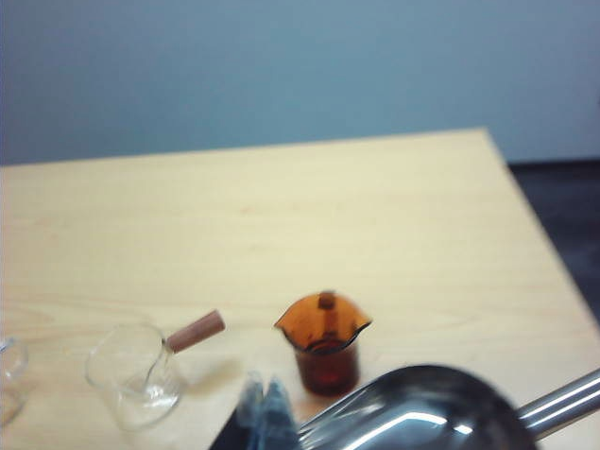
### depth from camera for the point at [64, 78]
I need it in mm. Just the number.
1680

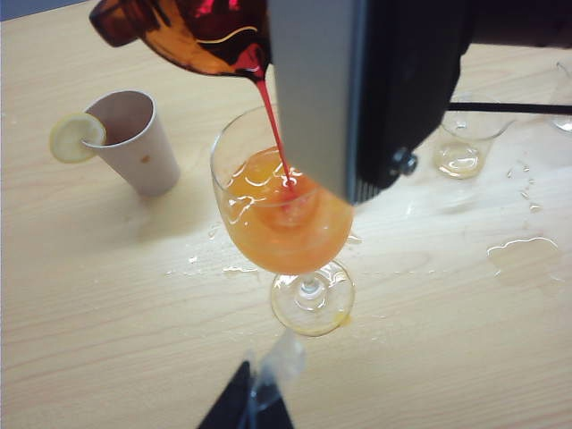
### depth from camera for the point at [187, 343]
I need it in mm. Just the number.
360

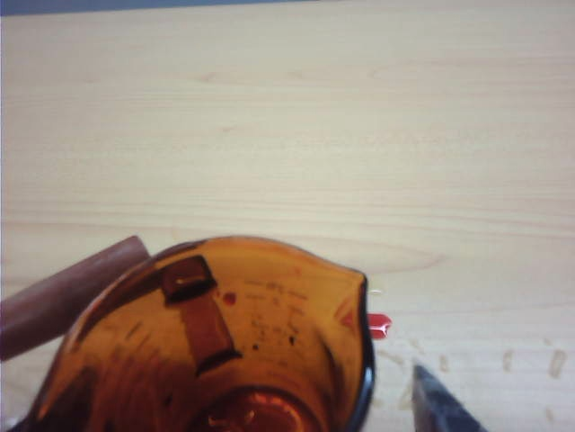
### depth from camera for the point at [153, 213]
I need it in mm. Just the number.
200

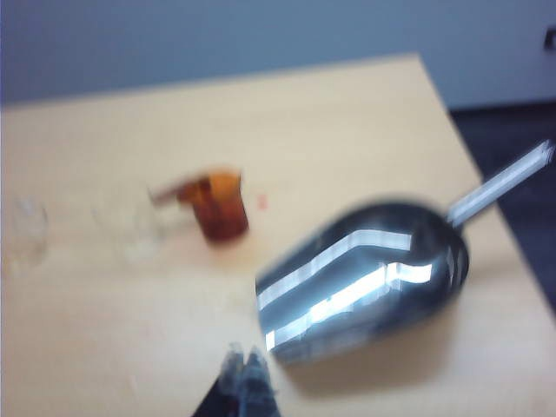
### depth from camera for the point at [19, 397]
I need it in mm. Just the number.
307

